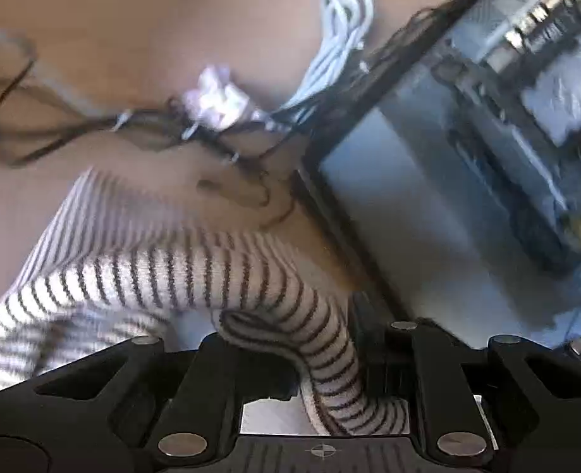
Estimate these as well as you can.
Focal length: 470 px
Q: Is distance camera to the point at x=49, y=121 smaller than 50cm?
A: yes
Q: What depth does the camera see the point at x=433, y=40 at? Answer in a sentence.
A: In this image, the depth of the point at x=433, y=40 is roughly 35.9cm.
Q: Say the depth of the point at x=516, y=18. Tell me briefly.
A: From the lens, the point at x=516, y=18 is about 38.6cm away.
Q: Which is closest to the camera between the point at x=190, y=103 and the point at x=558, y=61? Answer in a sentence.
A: Between the point at x=190, y=103 and the point at x=558, y=61, the lens is nearest to the point at x=558, y=61.
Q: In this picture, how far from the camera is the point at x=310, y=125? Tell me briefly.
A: The depth at the point at x=310, y=125 is 46.8cm.
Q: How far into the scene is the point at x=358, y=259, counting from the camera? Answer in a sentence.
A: In this image, the depth of the point at x=358, y=259 is roughly 42.6cm.
